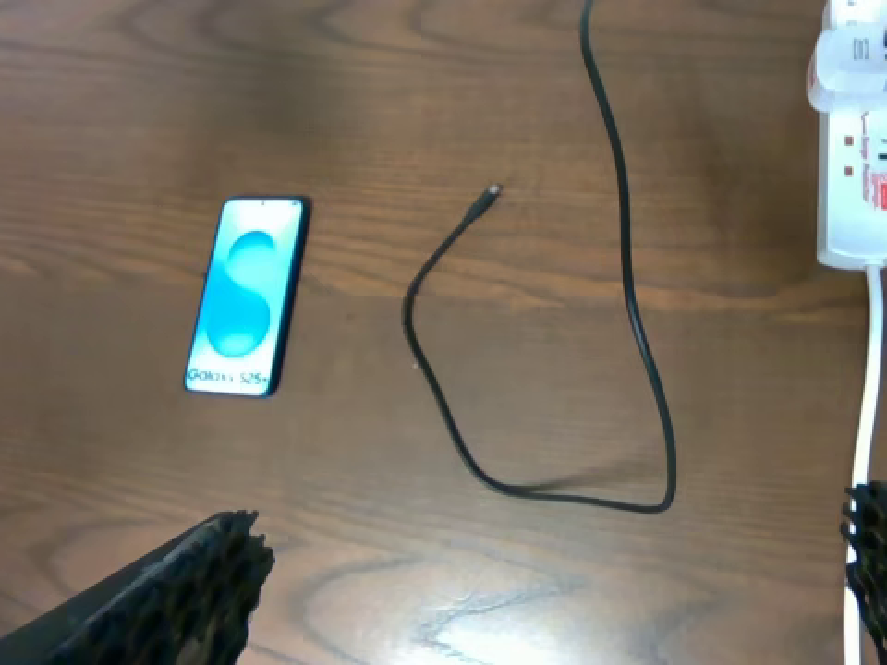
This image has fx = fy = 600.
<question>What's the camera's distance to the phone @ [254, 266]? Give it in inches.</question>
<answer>about 18.1 inches</answer>
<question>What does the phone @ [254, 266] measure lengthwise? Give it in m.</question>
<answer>about 0.156 metres</answer>
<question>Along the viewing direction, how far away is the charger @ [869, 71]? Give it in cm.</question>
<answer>about 36.9 centimetres</answer>
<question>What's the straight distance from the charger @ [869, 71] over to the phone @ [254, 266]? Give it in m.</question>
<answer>about 0.447 metres</answer>
